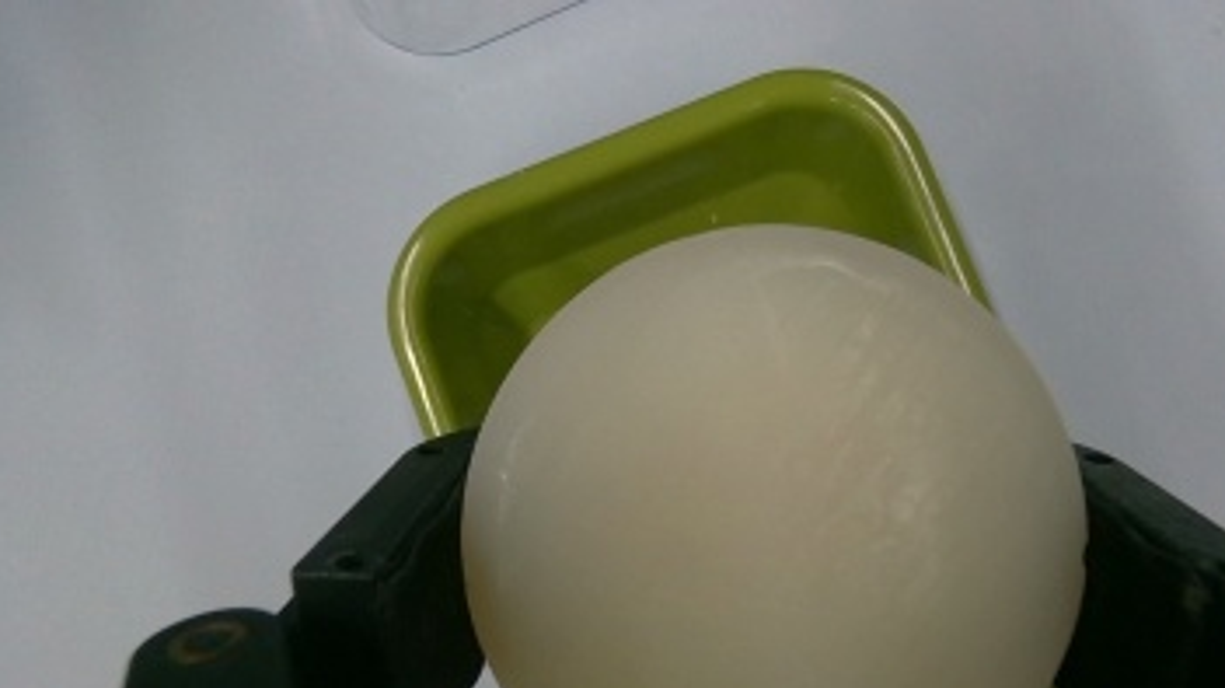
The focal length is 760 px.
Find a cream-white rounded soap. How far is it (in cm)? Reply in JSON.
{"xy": [773, 525], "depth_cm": 6.9}
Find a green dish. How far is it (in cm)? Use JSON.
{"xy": [793, 148], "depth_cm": 13.3}
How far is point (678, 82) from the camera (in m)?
0.163
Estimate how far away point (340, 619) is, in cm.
6.3
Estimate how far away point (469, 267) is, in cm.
13.1
